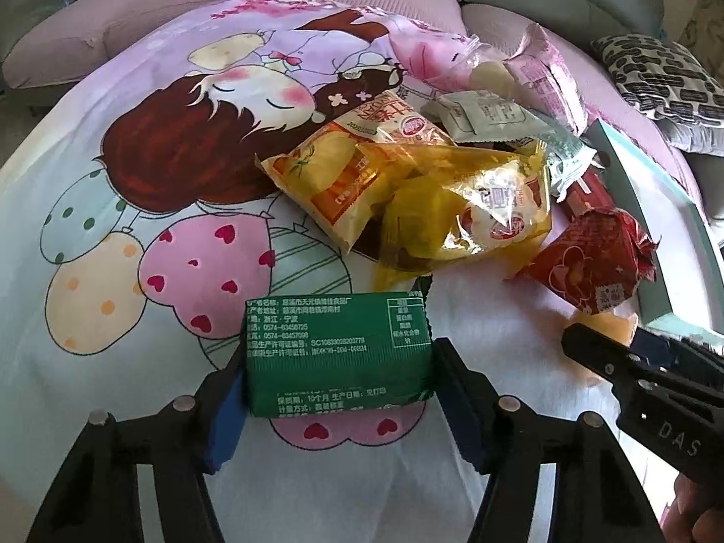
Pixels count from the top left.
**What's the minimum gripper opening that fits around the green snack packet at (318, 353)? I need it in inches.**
I'd put it at 1.6 inches.

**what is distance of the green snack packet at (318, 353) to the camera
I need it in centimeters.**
It's 10.0 centimeters away.

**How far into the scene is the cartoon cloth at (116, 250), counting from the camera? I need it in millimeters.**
The camera is 122 millimeters from the cartoon cloth at (116, 250).

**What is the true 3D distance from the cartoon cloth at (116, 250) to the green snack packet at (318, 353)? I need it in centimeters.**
Estimated: 11.1 centimeters.

